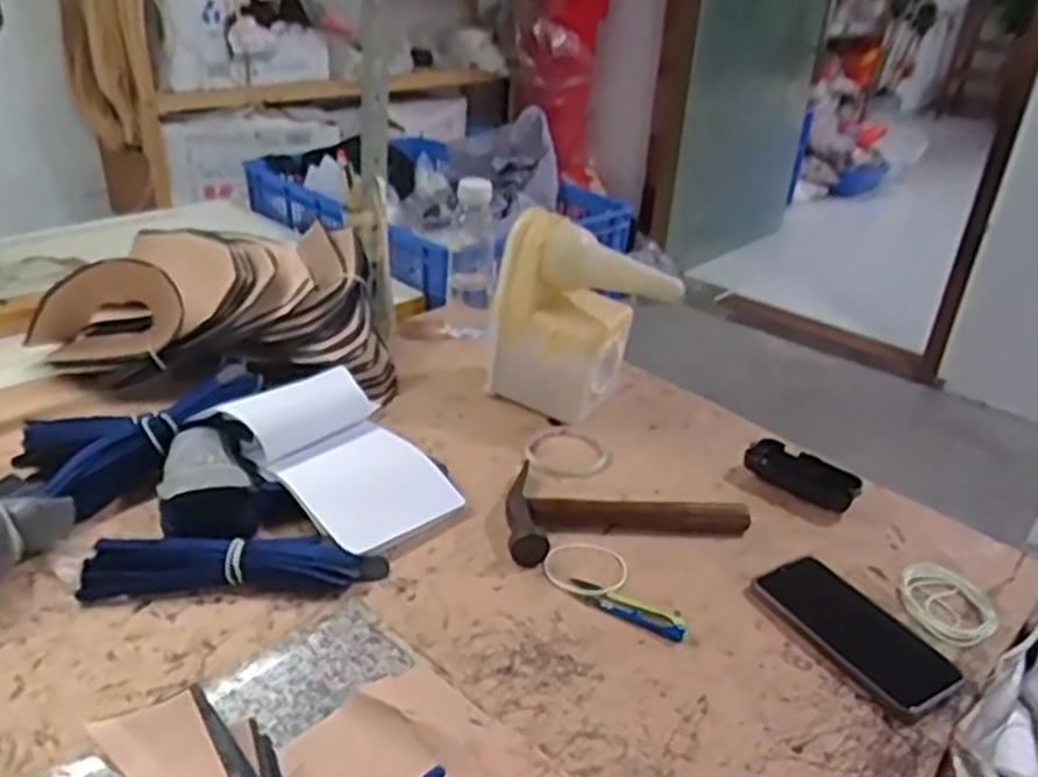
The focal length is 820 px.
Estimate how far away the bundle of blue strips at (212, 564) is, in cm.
65.2
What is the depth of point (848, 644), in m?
0.654
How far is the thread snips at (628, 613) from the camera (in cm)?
66.2
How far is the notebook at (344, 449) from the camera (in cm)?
76.0
